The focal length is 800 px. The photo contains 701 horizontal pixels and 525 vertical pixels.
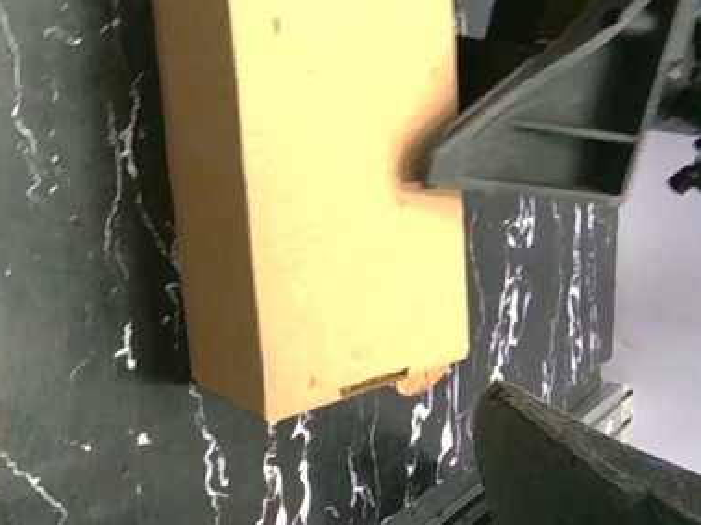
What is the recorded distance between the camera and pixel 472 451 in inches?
20.48

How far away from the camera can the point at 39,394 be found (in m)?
0.235

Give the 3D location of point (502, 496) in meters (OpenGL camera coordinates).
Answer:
(0.025, -0.040, -0.137)

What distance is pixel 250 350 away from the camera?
0.838 feet

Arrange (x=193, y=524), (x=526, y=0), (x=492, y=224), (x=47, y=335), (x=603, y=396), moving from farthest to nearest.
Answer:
(x=603, y=396), (x=492, y=224), (x=526, y=0), (x=193, y=524), (x=47, y=335)

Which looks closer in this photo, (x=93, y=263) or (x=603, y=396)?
(x=93, y=263)

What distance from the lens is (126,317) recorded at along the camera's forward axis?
26.5 centimetres

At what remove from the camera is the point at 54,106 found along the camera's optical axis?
0.235m

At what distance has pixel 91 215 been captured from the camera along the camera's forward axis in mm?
249

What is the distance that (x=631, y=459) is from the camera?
10.6 centimetres

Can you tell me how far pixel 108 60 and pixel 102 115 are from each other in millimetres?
18

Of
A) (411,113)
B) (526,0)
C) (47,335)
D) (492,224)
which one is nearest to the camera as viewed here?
(47,335)

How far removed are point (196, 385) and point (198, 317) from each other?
0.033 meters

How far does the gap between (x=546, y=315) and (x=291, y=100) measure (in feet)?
1.373

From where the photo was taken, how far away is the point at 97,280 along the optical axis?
0.252 meters

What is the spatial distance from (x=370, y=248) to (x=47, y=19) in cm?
12.5

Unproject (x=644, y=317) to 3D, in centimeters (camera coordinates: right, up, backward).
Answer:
(27.7, -5.3, -80.2)

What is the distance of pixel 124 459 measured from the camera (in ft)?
0.876

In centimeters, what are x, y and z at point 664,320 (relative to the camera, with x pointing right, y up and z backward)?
(29.3, -5.6, -79.3)

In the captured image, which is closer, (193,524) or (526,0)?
(193,524)

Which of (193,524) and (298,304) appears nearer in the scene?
(298,304)

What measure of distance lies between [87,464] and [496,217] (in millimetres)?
343

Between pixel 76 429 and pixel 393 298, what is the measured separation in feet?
0.380
